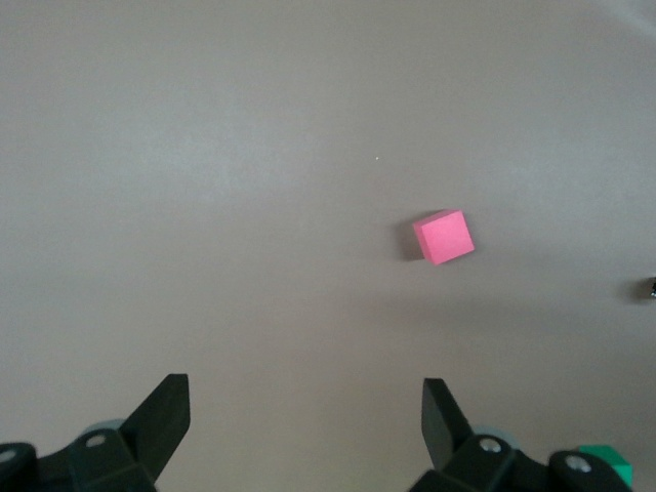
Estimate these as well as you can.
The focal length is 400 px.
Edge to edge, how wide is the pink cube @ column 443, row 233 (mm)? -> 67mm
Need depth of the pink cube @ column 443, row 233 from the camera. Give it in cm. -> 54.8cm
